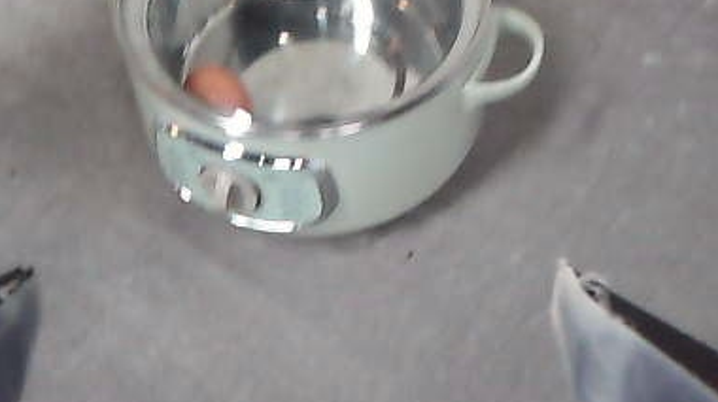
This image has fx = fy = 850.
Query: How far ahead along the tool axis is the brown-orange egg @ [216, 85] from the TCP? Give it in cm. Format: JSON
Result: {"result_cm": 41.7}
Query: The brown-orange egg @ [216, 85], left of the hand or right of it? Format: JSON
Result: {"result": "left"}
